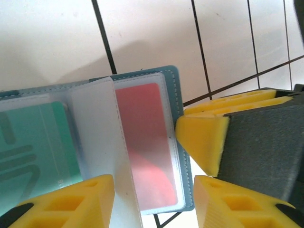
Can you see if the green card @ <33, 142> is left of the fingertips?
Yes.
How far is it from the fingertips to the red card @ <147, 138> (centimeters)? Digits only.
3.5
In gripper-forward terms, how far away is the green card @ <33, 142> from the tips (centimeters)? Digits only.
1.5
